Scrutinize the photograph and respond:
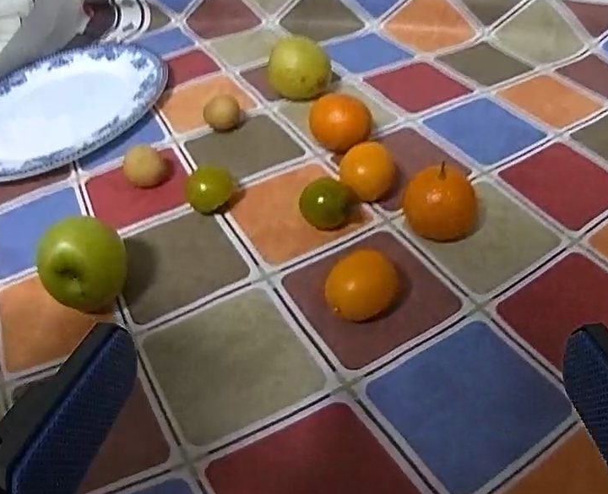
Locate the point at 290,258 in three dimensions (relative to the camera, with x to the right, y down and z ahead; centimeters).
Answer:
(-0.8, 0.7, 28.3)

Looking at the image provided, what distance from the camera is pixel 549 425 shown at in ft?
0.66

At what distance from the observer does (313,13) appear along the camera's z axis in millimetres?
487

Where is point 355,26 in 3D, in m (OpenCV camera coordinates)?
(0.049, -0.217, 0.481)

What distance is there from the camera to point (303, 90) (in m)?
0.38

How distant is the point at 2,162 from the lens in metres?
0.36

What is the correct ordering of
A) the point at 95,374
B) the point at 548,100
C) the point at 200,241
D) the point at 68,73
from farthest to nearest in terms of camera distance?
the point at 68,73
the point at 548,100
the point at 200,241
the point at 95,374

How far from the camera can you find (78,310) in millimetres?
259

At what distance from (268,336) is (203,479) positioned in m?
0.08

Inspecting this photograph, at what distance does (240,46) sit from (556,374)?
408 mm

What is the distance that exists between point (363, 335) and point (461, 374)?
5.0 cm

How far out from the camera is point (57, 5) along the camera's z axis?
1.645ft

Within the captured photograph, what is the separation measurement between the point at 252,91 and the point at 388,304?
0.24 m

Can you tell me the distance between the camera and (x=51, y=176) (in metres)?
0.35

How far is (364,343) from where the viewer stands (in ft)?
0.80

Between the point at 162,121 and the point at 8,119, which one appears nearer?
the point at 162,121

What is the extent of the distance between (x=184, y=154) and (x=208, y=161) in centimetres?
2.2

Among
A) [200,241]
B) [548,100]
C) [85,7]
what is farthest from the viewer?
[85,7]

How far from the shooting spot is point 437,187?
0.27 meters

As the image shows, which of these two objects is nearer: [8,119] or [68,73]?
[8,119]

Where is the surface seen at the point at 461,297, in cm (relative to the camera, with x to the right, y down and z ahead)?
(7.9, 2.7, 25.5)

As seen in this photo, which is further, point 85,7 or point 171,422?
point 85,7

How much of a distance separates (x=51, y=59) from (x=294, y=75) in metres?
0.29
